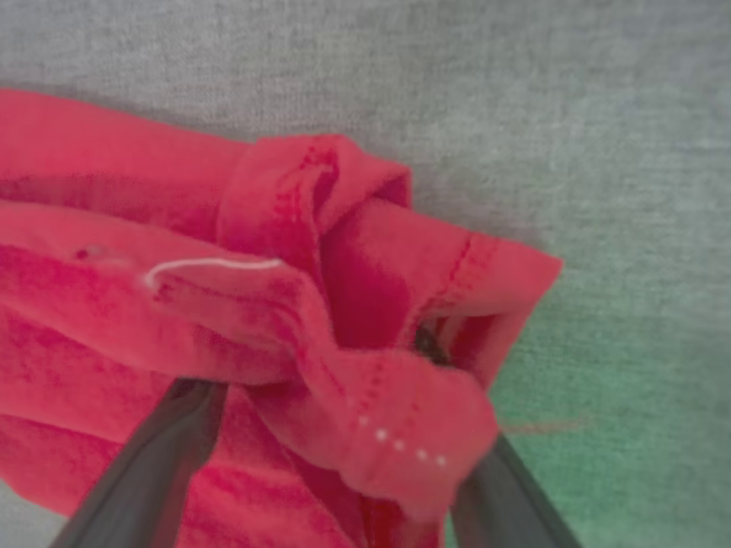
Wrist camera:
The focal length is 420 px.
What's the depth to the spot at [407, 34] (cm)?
8.6cm
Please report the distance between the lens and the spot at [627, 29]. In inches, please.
3.2in
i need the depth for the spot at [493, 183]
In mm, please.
87mm
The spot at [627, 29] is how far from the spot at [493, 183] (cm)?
3.6cm
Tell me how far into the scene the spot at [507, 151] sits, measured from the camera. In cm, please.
8.6cm
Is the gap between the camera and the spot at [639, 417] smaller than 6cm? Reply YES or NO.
NO
